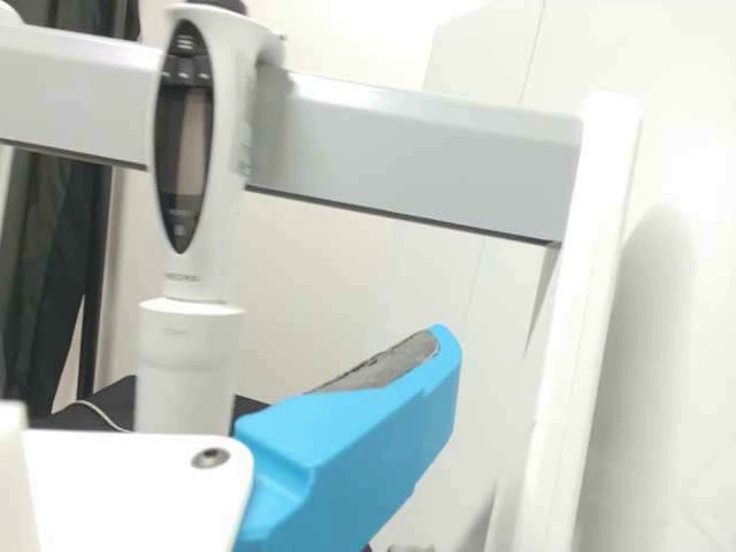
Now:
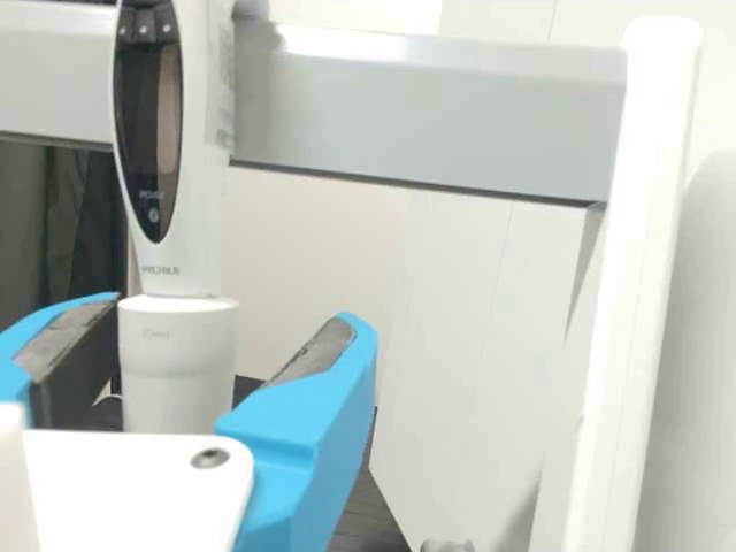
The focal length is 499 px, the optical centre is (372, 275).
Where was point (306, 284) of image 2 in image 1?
[283, 299]
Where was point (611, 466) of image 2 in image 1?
[555, 464]
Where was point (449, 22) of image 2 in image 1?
[436, 67]
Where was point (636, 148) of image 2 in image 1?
[586, 200]
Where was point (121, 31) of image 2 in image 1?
[164, 74]
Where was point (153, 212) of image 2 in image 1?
[180, 227]
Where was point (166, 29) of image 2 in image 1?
[203, 76]
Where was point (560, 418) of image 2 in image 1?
[515, 423]
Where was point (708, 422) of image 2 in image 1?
[642, 435]
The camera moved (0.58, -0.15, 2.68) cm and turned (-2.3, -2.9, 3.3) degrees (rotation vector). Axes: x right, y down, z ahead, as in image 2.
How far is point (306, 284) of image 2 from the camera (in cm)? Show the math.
Match in image 1: (283, 299)
Lens distortion: small
With the camera's turn undone = (283, 299) rotated by (2.3, 2.9, -3.3) degrees = (310, 283)
Shift in x = 310 - 306 = 4 px, too small to triangulate
Depth: about 109.3 cm
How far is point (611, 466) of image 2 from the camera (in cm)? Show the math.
Match in image 1: (555, 464)
Lens distortion: small
With the camera's turn undone = (555, 464) rotated by (2.3, 2.9, -3.3) degrees = (592, 433)
Shift in y = 433 - 466 = -33 px
Pixels from centre = 433 - 275 = 158 px
Depth = (focal length * move down - pixels from centre * move ahead) / shift = (499 * (-0.15) - 158 * 2.68) / (-33) = (-74.85 - 423.44) / (-33) = -498.29 / (-33) = 15.1 cm
